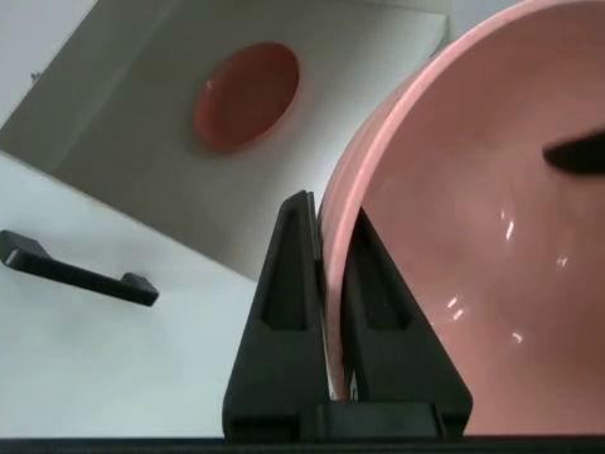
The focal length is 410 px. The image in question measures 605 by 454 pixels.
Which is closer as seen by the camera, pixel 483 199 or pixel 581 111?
pixel 581 111

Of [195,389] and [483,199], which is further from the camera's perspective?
[195,389]

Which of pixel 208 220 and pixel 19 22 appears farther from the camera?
pixel 208 220

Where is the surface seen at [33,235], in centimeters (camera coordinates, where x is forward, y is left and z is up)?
(23.2, 15.1, -0.5)

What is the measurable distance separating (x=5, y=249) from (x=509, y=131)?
24.1 centimetres

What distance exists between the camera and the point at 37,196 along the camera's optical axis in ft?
0.740

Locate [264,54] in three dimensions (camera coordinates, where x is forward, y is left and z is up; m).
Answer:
(0.592, 0.054, 0.241)

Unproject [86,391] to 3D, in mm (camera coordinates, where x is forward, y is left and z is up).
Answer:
(304, 160, -122)

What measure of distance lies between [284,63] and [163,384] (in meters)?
0.425

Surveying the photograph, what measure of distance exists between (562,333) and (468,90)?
4.21 inches

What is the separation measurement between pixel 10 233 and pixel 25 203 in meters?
0.018

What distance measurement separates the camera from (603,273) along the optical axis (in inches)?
6.68

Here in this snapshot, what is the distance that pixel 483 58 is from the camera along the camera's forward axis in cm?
12.9

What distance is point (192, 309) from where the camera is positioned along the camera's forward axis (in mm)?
352

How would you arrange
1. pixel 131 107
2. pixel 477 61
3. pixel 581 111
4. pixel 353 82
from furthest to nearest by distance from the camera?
pixel 131 107 → pixel 353 82 → pixel 581 111 → pixel 477 61

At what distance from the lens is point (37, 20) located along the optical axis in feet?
0.633

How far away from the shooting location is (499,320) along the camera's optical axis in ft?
0.591

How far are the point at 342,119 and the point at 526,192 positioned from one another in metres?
0.355

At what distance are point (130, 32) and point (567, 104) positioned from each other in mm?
743

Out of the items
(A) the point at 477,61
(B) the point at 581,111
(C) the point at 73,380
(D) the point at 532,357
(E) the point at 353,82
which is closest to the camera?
(A) the point at 477,61

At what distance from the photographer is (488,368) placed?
0.565 ft

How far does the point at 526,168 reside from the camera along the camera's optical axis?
16.9cm

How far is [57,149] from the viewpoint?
0.684m
